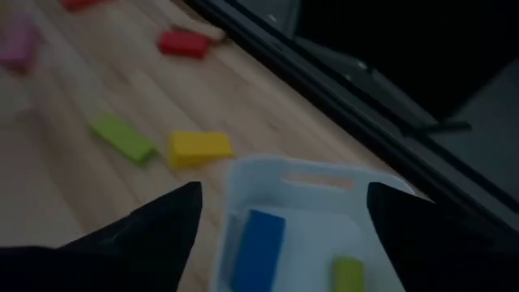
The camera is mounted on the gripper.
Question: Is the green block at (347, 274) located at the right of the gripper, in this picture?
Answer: yes

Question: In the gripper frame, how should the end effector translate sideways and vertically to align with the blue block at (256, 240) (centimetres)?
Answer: left by 1.5 centimetres and down by 8.6 centimetres

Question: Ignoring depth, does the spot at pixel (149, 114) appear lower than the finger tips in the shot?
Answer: no

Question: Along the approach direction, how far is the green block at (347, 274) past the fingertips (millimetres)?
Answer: 70 millimetres

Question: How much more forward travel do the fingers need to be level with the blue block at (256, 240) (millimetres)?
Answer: 72 millimetres

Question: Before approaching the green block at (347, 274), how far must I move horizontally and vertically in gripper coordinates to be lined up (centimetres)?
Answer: right by 6.0 centimetres and down by 11.9 centimetres

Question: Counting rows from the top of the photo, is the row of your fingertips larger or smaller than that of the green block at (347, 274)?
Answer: smaller

